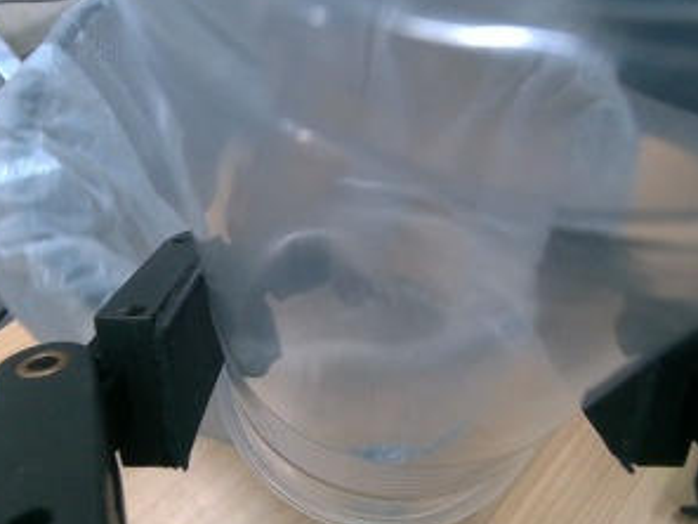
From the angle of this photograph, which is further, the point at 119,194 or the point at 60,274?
the point at 119,194

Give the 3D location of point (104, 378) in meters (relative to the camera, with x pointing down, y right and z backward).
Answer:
(0.016, -0.034, -0.072)

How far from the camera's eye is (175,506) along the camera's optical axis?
1.196ft

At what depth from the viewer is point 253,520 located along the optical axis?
361mm

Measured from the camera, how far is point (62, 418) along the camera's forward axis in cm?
5.9

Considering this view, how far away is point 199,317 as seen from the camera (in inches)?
3.36

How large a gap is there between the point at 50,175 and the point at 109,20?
9.4cm

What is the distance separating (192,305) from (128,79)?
0.202 m

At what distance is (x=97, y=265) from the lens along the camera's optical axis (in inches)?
6.07

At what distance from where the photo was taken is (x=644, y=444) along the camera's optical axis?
7.8 centimetres

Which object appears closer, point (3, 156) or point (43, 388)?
point (43, 388)

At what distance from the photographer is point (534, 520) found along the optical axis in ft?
1.205

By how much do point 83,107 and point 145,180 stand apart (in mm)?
41

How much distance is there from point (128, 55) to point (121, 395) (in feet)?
0.711

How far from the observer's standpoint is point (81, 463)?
53 millimetres

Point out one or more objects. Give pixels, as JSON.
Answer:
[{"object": "clear plastic container", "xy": [385, 341]}]

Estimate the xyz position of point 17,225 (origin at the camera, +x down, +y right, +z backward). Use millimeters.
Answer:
(-11, -102, -158)
